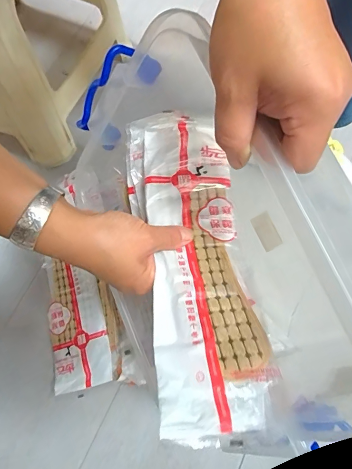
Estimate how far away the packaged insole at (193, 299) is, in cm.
30.8
